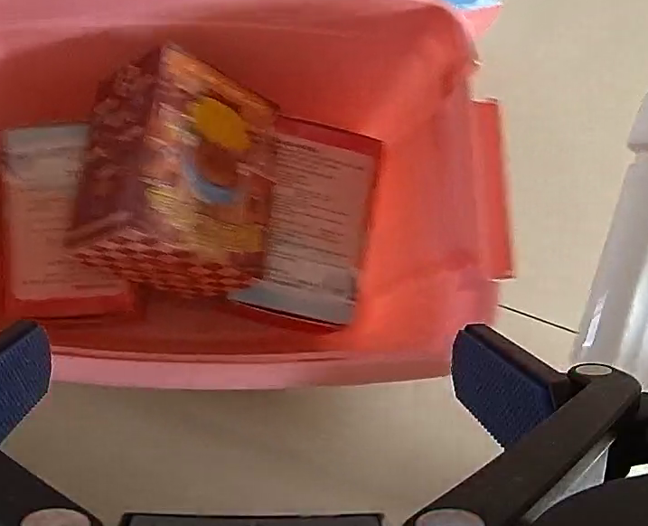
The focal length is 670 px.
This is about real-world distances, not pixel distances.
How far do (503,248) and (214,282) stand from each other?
0.479 feet

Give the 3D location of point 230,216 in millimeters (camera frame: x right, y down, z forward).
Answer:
(-45, -22, 323)

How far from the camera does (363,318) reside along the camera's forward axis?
1.245 ft

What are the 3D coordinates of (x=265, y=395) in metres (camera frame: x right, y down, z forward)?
(-0.036, 0.084, 0.421)

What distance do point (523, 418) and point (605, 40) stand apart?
504 mm

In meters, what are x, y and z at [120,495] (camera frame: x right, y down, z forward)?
(-0.124, 0.150, 0.394)

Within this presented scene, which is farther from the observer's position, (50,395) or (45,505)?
(50,395)

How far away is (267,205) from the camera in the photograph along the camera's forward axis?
0.345 metres

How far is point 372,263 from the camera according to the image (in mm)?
394

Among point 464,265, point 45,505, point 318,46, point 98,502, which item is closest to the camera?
point 45,505

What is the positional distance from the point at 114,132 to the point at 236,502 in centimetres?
24.2

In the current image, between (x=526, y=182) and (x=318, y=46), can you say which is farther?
(x=526, y=182)

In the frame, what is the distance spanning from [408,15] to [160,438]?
0.288 meters

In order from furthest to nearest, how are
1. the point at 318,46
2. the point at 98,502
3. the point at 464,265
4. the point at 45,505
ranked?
the point at 98,502 > the point at 318,46 > the point at 464,265 > the point at 45,505

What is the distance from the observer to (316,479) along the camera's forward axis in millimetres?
420

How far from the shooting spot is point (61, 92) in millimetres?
350

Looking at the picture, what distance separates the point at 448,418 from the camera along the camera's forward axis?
1.442 feet

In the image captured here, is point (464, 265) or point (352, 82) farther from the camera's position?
point (352, 82)

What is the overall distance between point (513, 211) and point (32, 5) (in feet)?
1.133

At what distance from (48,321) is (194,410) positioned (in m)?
0.116

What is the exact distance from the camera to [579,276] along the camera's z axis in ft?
1.545

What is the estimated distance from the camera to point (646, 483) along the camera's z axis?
7.0cm

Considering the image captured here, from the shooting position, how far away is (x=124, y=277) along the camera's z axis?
1.112ft
